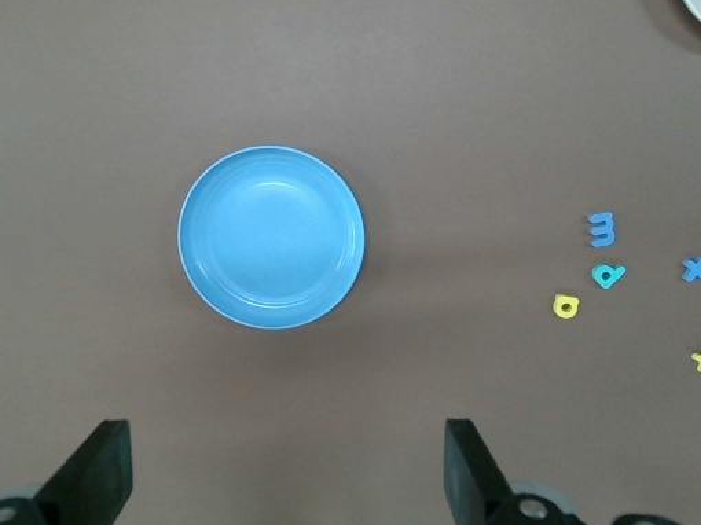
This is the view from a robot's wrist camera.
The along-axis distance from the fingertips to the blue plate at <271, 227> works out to 42 cm.
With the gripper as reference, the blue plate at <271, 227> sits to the left.
